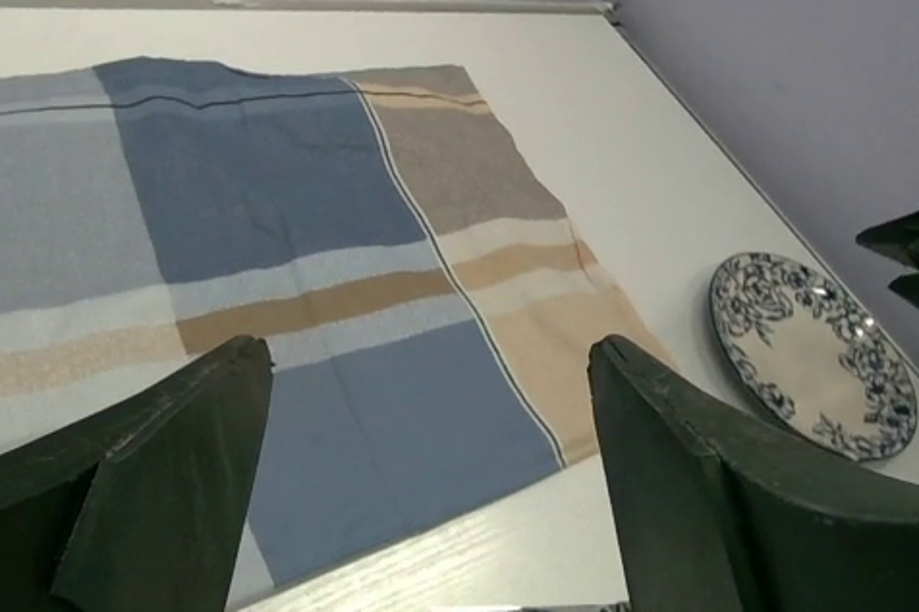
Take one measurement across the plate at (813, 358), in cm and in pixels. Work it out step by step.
Physical span ≈ 21.6 cm
Edge pixels: (722, 264), (905, 447)
Span in the image = √((905 − 722)² + (447 − 264)²) = 259 px
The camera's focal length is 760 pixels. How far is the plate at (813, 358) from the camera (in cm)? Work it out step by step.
Depth = focal length × physical span / span in the image = 760 × 21.6 / 259 = 63.4 cm
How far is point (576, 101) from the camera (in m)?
0.822
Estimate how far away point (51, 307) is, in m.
0.445
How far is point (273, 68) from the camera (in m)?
0.669
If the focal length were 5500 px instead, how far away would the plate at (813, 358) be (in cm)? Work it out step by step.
Depth = focal length × physical span / span in the image = 5500 × 21.6 / 259 = 458.7 cm
